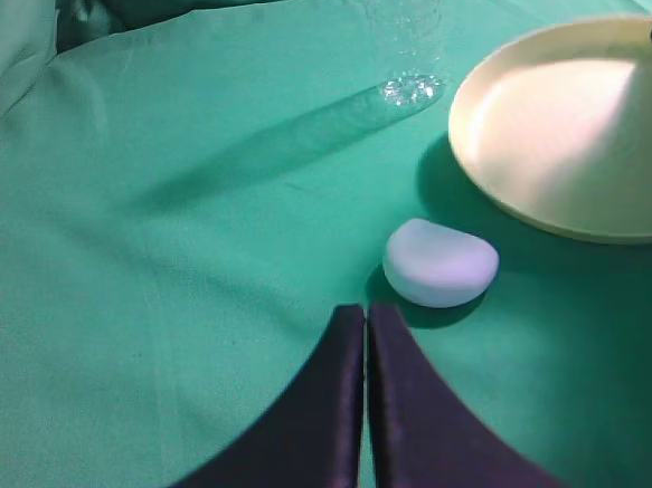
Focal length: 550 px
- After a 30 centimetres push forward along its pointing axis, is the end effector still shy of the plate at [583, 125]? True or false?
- false
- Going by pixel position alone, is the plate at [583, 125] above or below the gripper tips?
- above
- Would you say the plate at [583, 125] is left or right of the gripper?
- right
